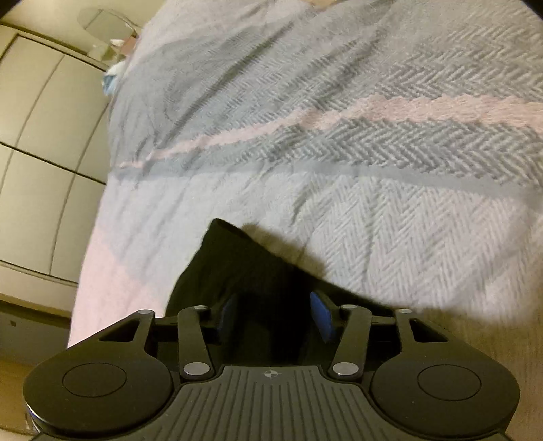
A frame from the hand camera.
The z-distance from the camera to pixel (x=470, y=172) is 11 cm.
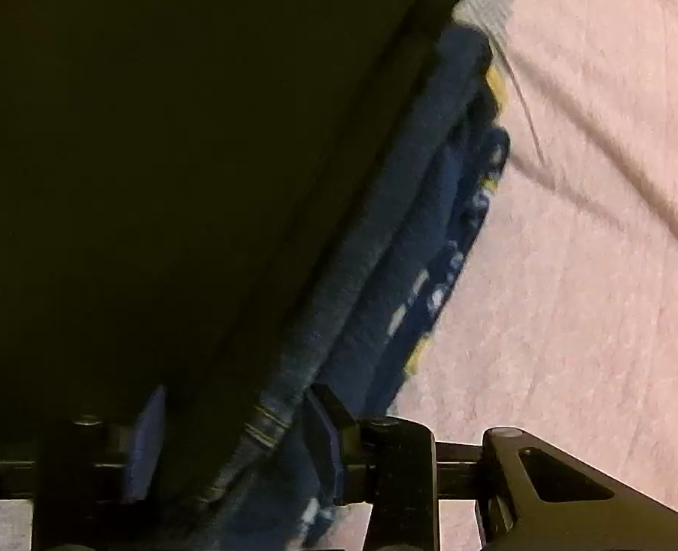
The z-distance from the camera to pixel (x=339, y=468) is 9 cm.
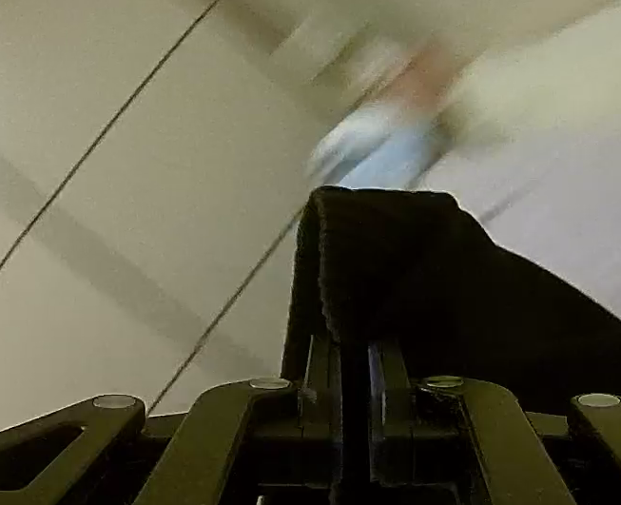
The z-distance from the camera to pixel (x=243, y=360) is 211 cm.
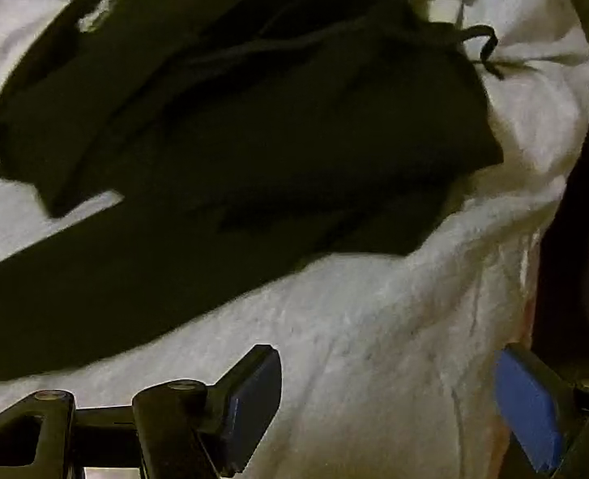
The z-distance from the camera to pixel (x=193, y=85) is 44 cm.
